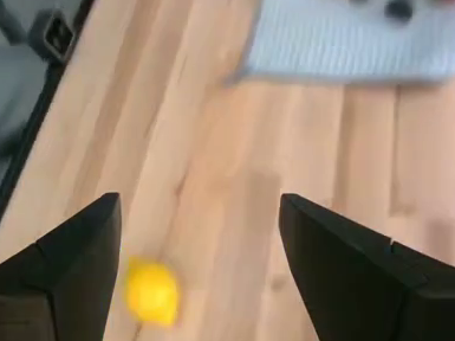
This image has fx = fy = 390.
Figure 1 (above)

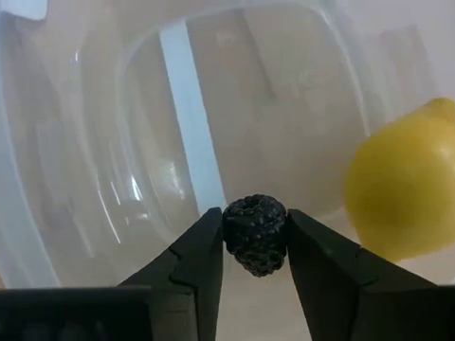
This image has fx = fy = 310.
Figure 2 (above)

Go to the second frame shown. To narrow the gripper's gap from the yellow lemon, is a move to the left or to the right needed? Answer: right
